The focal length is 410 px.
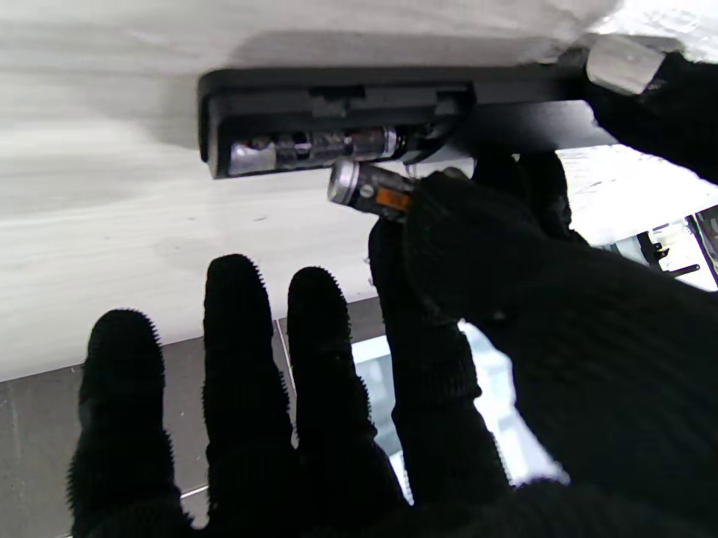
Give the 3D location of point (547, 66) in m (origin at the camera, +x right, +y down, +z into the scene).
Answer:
(0.049, -0.053, 0.105)

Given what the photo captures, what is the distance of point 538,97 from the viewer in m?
0.099

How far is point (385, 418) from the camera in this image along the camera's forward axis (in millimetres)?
545

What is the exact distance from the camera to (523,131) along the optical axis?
11.3 centimetres

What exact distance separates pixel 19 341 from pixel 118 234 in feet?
0.513

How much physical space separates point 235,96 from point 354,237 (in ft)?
0.479

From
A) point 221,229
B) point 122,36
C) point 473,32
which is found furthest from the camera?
point 221,229

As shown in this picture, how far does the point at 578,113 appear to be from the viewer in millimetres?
111

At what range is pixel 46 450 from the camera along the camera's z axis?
0.370m

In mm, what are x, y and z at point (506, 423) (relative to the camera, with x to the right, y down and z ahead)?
(222, 232, 605)

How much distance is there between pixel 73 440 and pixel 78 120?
1.342 ft

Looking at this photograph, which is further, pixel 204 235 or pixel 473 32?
pixel 204 235

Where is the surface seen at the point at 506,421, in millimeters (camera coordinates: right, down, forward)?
(222, 229, 606)

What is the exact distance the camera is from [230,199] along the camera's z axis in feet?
0.433

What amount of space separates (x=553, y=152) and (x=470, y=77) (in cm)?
6.2

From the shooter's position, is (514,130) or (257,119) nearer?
(257,119)

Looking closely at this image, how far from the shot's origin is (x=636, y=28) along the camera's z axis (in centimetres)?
10.2

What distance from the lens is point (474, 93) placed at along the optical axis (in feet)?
0.303

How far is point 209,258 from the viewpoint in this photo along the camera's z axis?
183 millimetres

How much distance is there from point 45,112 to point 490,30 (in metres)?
0.090

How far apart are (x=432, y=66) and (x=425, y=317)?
6.0 centimetres

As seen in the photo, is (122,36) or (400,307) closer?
(122,36)

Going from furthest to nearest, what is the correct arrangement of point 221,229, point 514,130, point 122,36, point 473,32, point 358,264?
point 358,264 > point 221,229 > point 514,130 > point 473,32 > point 122,36
